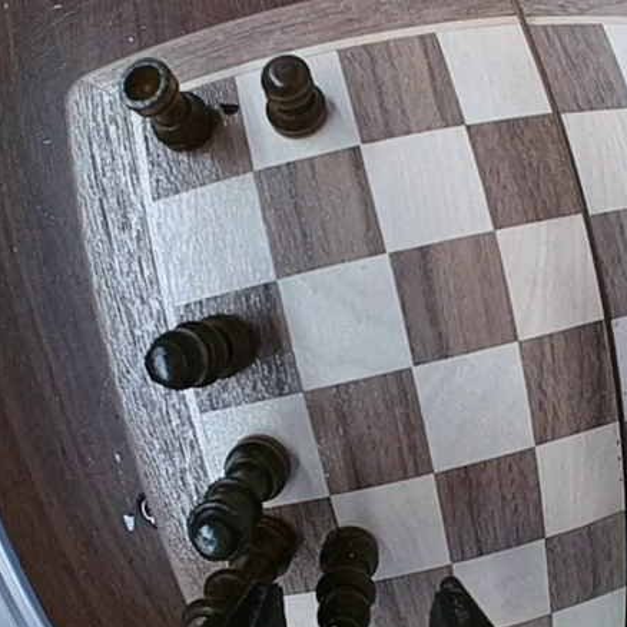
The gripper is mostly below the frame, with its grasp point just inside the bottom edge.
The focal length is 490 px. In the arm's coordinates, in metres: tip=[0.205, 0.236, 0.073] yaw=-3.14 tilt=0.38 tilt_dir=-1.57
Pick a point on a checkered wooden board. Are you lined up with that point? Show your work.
Checkered wooden board: pixel (424, 275)
Spot straight below the gripper: (356, 585)
Error right in the image ~ 0.019 m
Error up in the image ~ 0.070 m
Image right, in the arm's axes = (cos(yaw), sin(yaw)) = (cos(-3.14), sin(-3.14)) = (-1.000, -0.002)
Image up, in the arm's axes = (-sin(yaw), cos(yaw)) = (0.002, -1.000)
Move = error right * image right + error up * image up = 0.019 * (-1.000, -0.002) + 0.070 * (0.002, -1.000) = (-0.019, -0.070) m
Target = tip + move = (0.205, 0.236) + (-0.019, -0.070) = (0.186, 0.166) m
Distance to move = sqrt((-0.019)**2 + (-0.070)**2) = 0.073 m
Lined up (within 0.02 m)? 0.073 >= 0.02, so no
